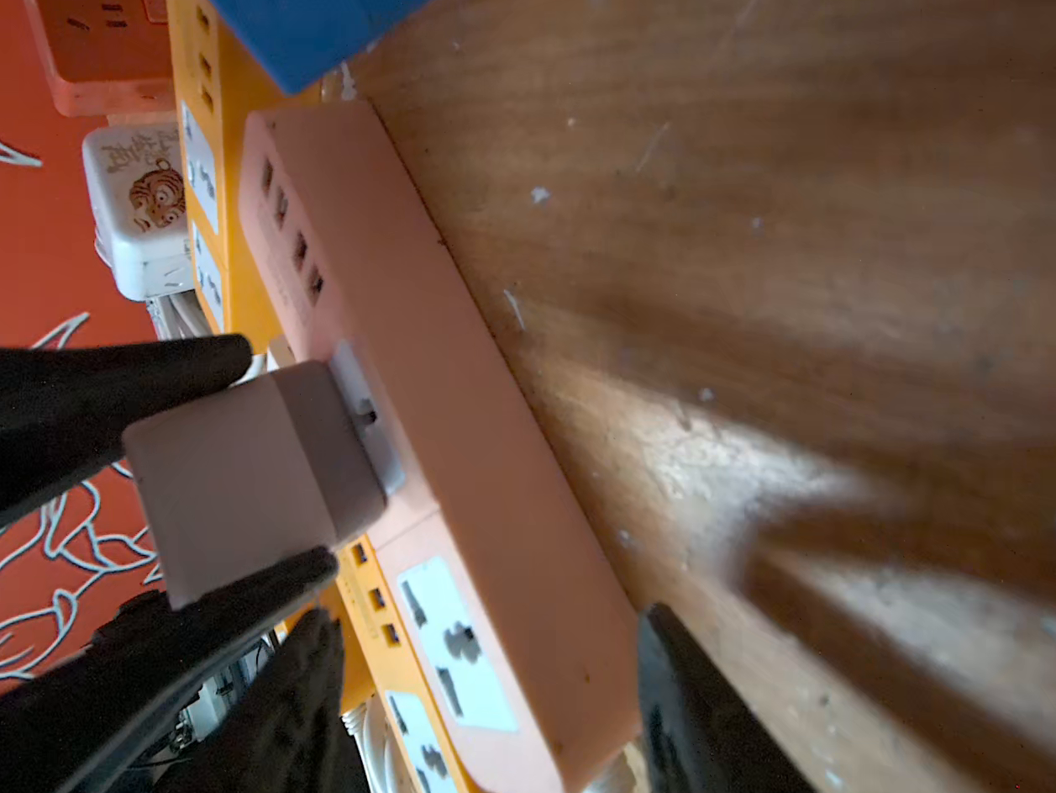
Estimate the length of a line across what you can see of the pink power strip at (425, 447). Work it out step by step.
Physical span: about 14.8 cm
Endpoints: (254, 113), (594, 776)
Span in the image = sqrt((594 - 254)^2 + (776 - 113)^2) = 745 px
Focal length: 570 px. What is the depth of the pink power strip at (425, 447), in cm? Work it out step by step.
Distance = focal length * physical span / span in the image = 570 * 14.8 / 745 = 11.3 cm
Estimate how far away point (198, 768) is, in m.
0.063
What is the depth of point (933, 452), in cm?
6.8
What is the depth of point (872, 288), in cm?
6.9
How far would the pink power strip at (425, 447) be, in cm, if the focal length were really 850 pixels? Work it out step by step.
Distance = focal length * physical span / span in the image = 850 * 14.8 / 745 = 16.9 cm
